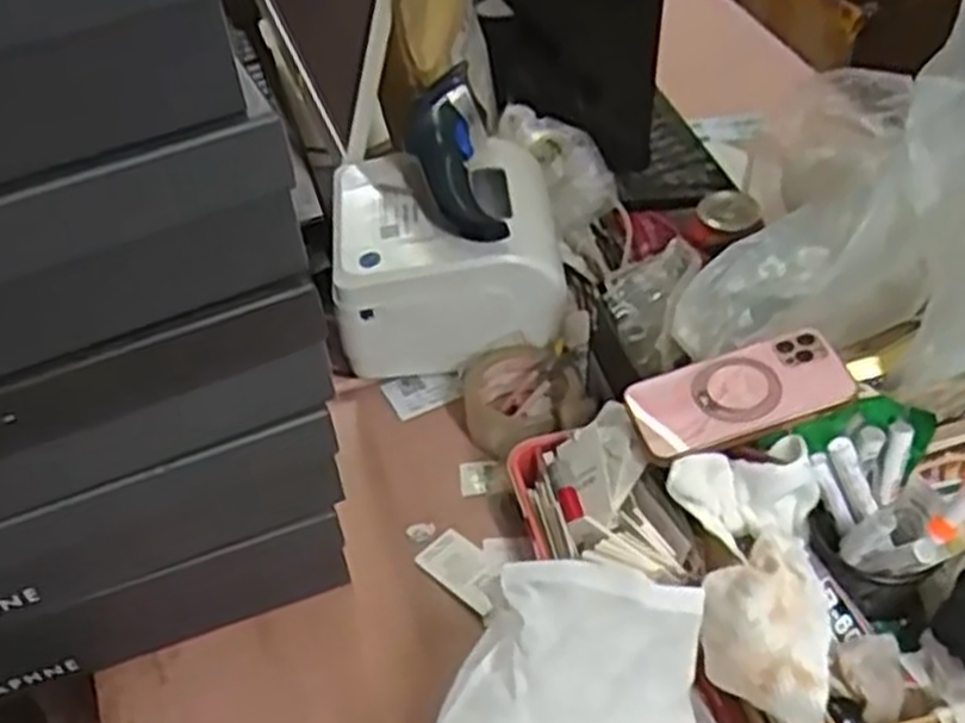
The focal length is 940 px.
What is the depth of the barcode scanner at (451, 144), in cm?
79.6
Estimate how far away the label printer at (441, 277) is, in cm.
85.1
